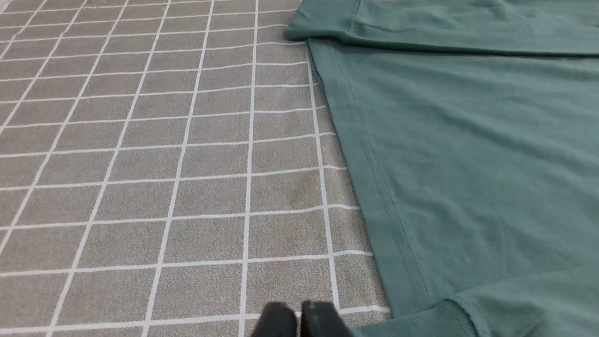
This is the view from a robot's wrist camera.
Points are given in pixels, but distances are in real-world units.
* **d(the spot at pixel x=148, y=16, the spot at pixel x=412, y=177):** 36.0 centimetres
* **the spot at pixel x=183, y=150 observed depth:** 40.3 centimetres
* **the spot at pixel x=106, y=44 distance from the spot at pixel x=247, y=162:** 24.4 centimetres
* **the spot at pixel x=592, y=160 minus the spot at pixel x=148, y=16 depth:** -22.4 centimetres
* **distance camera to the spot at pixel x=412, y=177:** 36.8 centimetres
